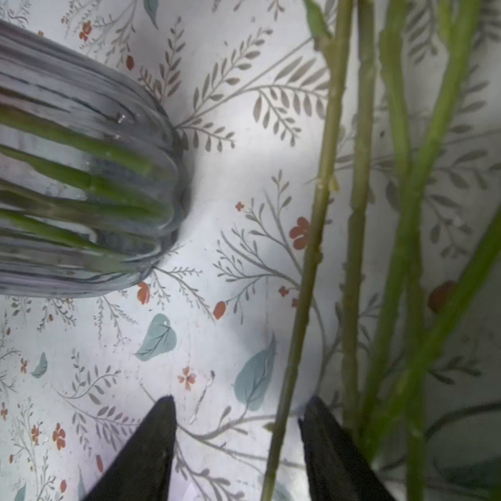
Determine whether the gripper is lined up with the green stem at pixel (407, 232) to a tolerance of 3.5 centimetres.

No.

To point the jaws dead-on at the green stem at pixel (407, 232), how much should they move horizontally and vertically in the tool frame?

Move the gripper 55 millimetres right and 50 millimetres up.

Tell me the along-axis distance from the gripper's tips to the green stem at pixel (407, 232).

Estimated 23 millimetres.

